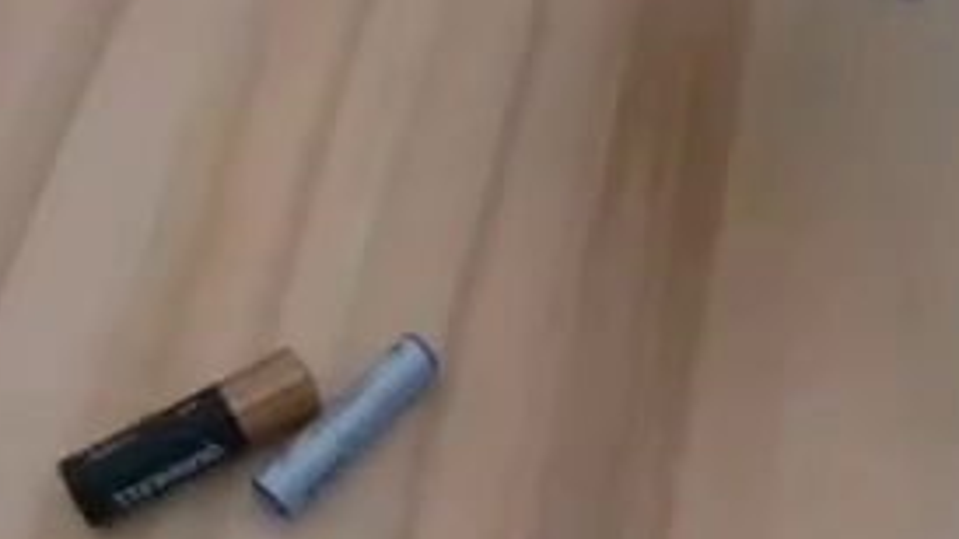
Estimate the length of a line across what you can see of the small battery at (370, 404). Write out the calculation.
True span ≈ 4.2 cm
Edge pixels: (268, 506), (427, 348)
Apparent span = √((427 - 268)² + (506 - 348)²) = 224 px
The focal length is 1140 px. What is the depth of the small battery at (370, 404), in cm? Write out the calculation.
Depth = focal length × true span / apparent span = 1140 × 4.2 / 224 = 21.4 cm
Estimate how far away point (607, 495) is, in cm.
21.9
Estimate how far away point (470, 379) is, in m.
0.227
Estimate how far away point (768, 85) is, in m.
0.262
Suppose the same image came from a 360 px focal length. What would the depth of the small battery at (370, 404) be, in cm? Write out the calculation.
Depth = focal length × true span / apparent span = 360 × 4.2 / 224 = 6.8 cm
